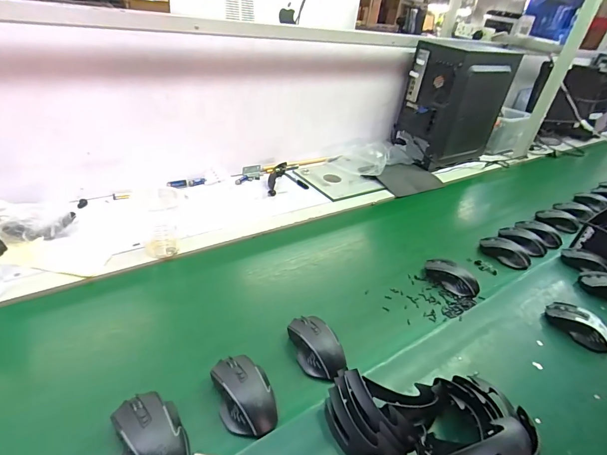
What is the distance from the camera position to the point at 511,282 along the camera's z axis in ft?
2.637

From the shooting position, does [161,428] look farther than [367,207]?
No

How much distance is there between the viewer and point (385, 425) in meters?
0.451

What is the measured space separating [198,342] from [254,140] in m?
0.585

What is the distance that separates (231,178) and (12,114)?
19.73 inches

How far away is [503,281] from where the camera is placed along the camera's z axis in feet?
2.636

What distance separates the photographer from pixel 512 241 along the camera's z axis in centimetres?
88.9

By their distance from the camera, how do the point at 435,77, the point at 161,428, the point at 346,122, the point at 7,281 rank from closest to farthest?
the point at 161,428, the point at 7,281, the point at 435,77, the point at 346,122

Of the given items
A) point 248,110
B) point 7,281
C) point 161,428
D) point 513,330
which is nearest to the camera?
point 161,428

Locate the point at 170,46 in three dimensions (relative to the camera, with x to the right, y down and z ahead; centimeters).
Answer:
(-28.6, -39.1, 79.1)

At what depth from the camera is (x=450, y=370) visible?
1.897 feet

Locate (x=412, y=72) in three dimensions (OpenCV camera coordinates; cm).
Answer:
(36.5, -52.3, 123.2)

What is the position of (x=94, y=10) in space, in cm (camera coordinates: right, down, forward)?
(-39.7, -41.2, 69.4)

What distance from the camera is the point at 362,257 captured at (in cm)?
82.9

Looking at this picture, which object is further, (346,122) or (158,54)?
(346,122)

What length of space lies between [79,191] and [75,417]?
481mm

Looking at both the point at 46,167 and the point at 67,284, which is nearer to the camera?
the point at 67,284

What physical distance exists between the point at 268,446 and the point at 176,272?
450 mm

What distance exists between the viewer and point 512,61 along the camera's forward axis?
1.207m

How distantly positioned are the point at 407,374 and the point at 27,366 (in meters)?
0.670

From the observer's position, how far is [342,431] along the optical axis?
46.5 cm

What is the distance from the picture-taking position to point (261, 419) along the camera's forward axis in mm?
476

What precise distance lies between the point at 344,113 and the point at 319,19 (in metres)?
0.305
